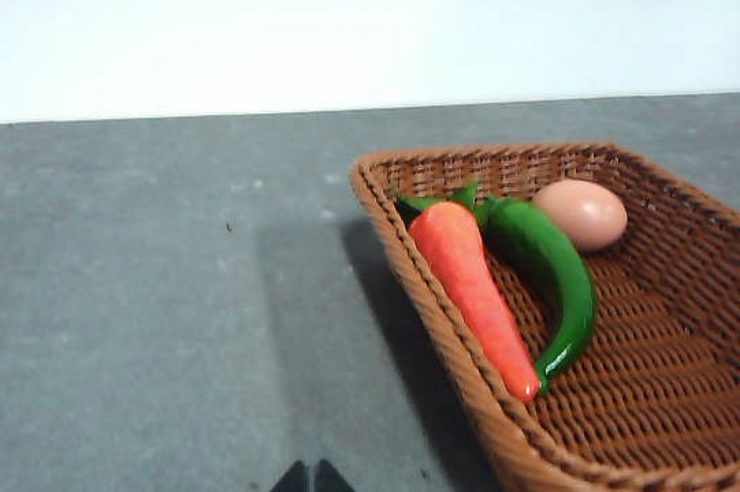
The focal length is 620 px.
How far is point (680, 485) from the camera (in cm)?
18.3
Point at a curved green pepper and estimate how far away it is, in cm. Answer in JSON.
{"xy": [553, 274], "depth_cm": 34.5}
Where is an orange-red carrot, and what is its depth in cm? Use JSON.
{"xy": [476, 290], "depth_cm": 31.6}
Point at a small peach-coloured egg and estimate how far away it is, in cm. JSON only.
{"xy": [582, 213], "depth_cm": 38.9}
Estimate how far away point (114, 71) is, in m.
0.672
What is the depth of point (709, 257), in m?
0.346
